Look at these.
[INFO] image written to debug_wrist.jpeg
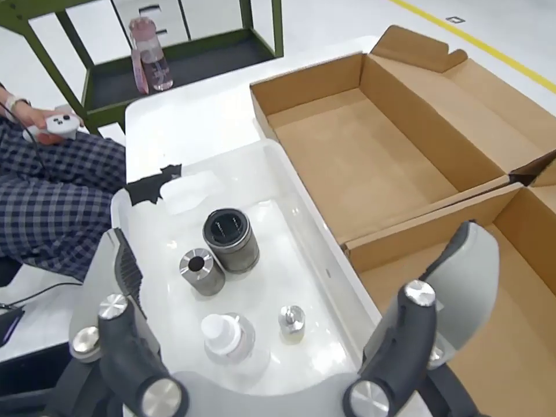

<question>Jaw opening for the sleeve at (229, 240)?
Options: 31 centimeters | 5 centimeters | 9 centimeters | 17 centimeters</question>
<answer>5 centimeters</answer>
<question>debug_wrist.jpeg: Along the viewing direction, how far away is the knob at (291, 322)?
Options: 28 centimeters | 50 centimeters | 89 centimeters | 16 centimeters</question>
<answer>28 centimeters</answer>
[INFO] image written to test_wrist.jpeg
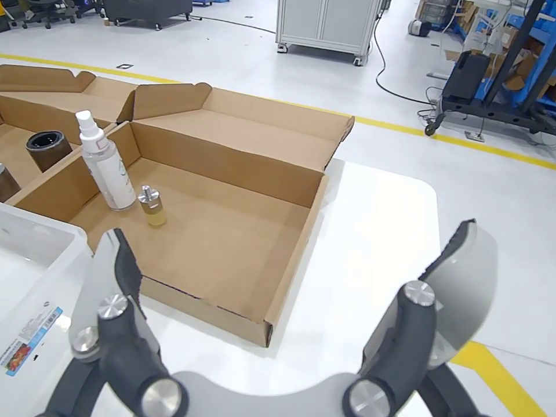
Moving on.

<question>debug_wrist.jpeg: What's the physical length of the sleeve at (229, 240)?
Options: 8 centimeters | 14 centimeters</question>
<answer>8 centimeters</answer>
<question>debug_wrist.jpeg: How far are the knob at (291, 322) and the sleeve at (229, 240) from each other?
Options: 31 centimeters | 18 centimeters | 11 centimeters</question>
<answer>11 centimeters</answer>
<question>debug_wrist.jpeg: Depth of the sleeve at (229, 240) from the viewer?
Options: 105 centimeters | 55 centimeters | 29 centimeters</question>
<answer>29 centimeters</answer>
